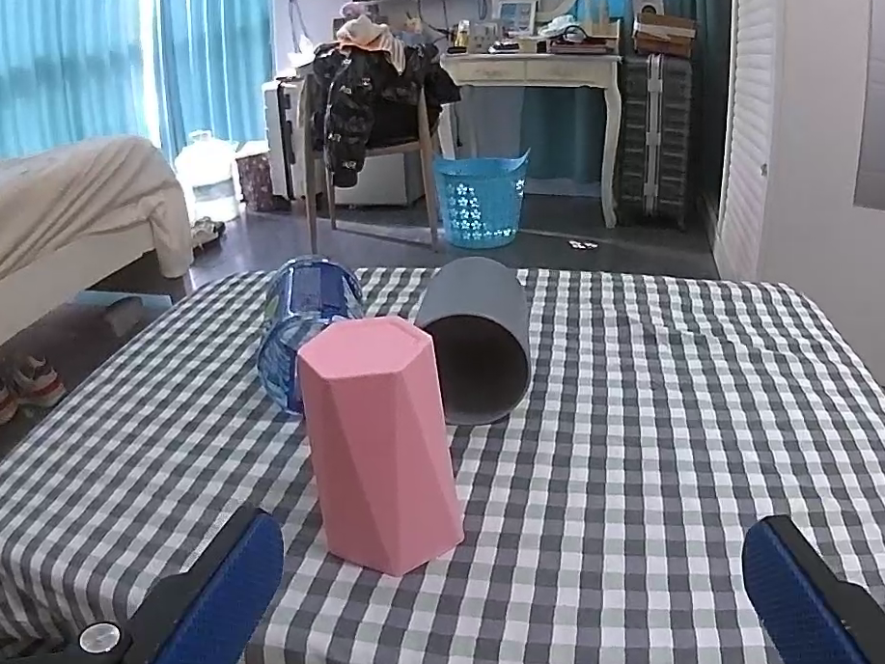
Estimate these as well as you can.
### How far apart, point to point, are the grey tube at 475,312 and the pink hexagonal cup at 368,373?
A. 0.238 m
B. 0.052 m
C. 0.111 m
C.

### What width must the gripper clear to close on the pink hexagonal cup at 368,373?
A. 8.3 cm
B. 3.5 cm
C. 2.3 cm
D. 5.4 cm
D.

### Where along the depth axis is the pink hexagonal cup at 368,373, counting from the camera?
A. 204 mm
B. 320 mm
A.

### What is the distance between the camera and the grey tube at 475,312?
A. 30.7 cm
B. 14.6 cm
A.

